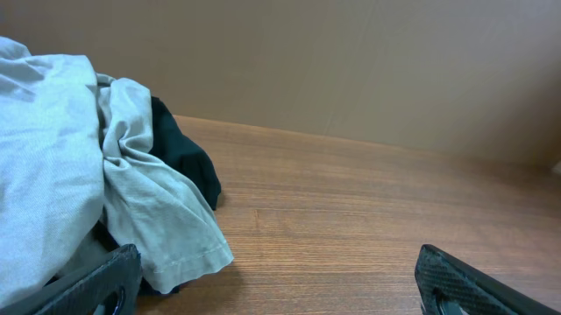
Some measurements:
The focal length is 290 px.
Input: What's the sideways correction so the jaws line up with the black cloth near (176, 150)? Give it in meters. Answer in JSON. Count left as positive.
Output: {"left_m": 0.120}
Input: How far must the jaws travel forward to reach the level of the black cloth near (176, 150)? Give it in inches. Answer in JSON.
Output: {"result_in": 8.9}
